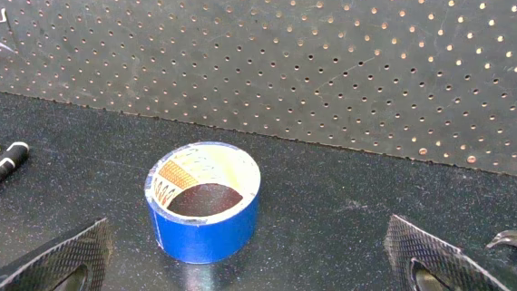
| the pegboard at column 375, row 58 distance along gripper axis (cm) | 22.2 |
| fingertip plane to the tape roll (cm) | 15.4 |
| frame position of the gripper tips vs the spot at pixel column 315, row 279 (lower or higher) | higher |
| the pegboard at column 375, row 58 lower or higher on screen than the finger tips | higher |
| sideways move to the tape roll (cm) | 5.0 left |
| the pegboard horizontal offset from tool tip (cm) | 12.0 right |
